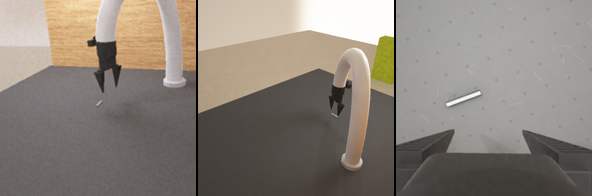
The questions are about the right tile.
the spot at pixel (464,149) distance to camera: 21.5 cm
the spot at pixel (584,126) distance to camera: 21.8 cm
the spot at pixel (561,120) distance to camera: 21.6 cm
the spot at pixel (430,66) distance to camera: 20.0 cm
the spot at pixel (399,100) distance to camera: 20.3 cm
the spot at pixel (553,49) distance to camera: 20.4 cm
